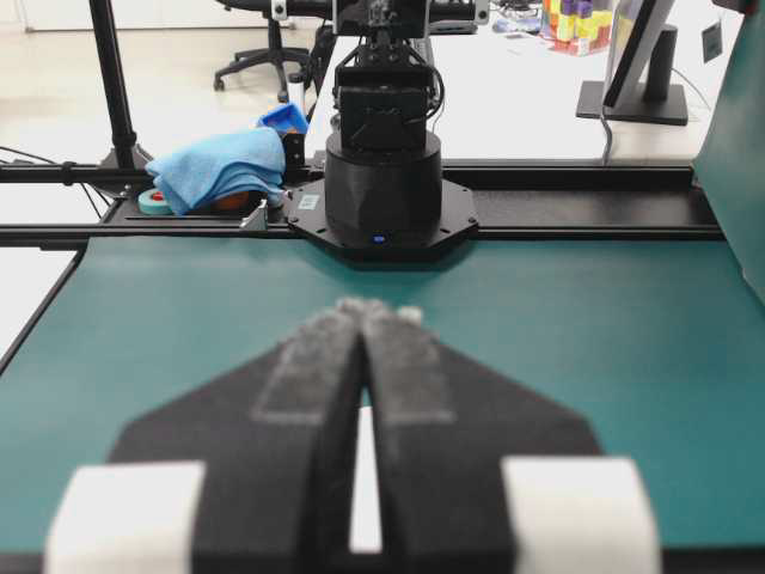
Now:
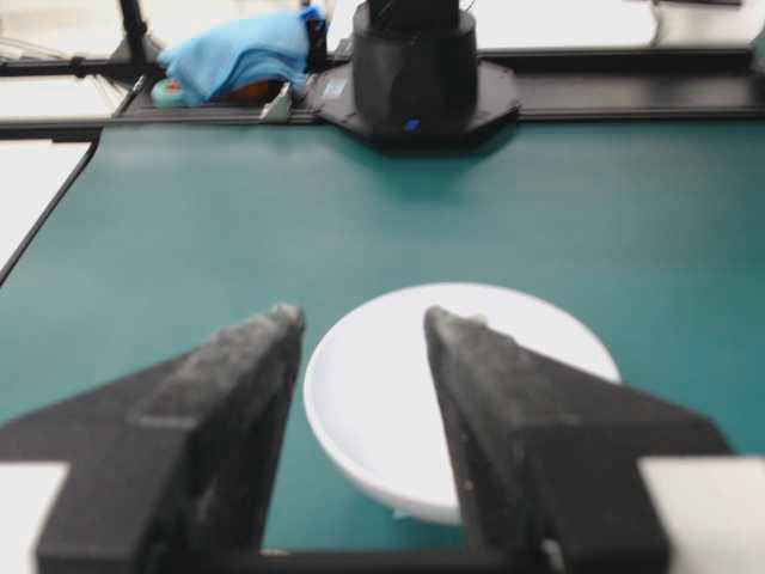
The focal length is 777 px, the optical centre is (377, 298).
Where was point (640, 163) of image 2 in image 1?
[586, 279]
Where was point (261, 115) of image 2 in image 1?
[240, 228]
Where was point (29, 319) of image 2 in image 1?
[17, 427]
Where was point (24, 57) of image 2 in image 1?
[17, 161]
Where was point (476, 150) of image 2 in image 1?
[438, 264]
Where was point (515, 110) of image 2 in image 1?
[474, 226]
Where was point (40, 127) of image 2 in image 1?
[31, 234]
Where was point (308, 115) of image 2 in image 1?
[284, 229]
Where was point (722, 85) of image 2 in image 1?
[664, 203]
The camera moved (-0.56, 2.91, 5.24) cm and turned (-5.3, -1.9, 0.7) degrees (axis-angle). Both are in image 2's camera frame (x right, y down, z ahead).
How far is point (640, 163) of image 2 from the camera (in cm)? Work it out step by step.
In image 1: (586, 279)
Lens distortion: small
Without the rotation = (586, 279) rotated by (5.3, 1.9, -0.7) degrees = (615, 203)
Shift in y = 203 - 163 = 40 px
Pixels from centre = 203 - 298 = -95 px
Depth = (focal length * move down - pixels from centre * move ahead) / shift = (777 * 2.91 - (-95) * 5.24) / 40 = (2261.07 - (-497.8)) / 40 = 2758.87 / 40 = 69.0 cm
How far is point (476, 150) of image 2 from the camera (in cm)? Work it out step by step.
In image 1: (438, 264)
Lens distortion: small
Without the rotation = (438, 264) rotated by (5.3, 1.9, -0.7) degrees = (464, 190)
Shift in y = 190 - 150 = 40 px
Pixels from centre = 190 - 298 = -108 px
Depth = (focal length * move down - pixels from centre * move ahead) / shift = (777 * 2.91 - (-108) * 5.24) / 40 = (2261.07 - (-565.92)) / 40 = 2826.99 / 40 = 70.7 cm
